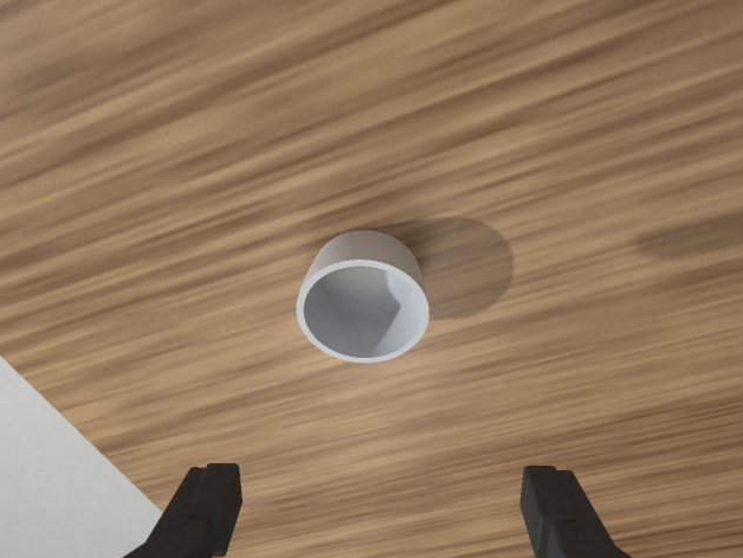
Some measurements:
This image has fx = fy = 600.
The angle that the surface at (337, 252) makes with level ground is 84 degrees.
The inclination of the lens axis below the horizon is 54 degrees.
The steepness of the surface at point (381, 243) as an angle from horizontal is 81 degrees.
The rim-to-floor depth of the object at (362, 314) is 0.019 m.
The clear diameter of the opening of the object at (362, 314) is 0.038 m.
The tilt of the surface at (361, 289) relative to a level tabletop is 0 degrees.
